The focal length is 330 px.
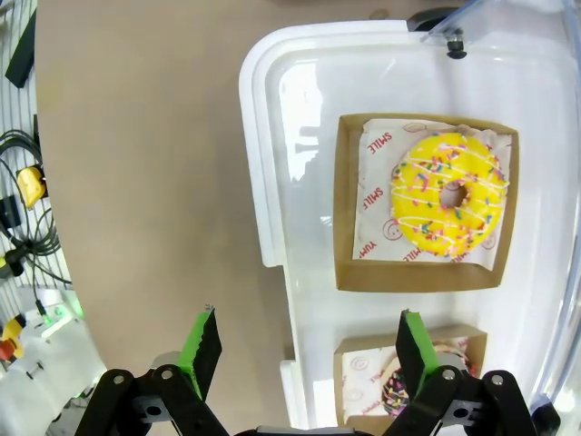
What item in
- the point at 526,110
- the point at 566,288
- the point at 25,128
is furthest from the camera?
the point at 25,128

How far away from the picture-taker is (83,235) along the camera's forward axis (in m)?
0.298

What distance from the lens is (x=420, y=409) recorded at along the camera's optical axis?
0.254 ft

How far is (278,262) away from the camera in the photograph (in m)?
0.254

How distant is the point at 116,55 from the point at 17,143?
0.334 m

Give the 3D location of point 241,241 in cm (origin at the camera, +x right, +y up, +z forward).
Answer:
(-4.3, -1.3, 28.1)

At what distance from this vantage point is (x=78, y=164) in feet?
0.907

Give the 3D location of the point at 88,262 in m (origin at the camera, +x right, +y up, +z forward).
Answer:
(-0.219, -0.039, 0.306)

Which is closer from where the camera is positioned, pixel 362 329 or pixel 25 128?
pixel 362 329

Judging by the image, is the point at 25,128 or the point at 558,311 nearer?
the point at 558,311

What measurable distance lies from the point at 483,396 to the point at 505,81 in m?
0.246

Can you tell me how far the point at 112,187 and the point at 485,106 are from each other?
1.111 feet

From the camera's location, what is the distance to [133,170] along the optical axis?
0.894 feet

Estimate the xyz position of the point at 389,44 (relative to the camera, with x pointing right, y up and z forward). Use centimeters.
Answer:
(7.0, 13.0, 20.2)

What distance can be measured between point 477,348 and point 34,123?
0.669m

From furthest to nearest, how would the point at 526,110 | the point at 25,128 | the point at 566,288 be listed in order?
the point at 25,128 → the point at 566,288 → the point at 526,110

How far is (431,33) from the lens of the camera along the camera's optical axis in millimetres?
171

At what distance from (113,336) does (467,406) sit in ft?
1.214

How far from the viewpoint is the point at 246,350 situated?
0.314 m

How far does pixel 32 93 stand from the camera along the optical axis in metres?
0.402

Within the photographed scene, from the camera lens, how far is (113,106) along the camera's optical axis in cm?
25.7

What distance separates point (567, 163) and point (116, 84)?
0.423m

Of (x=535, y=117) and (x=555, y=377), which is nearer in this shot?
(x=535, y=117)
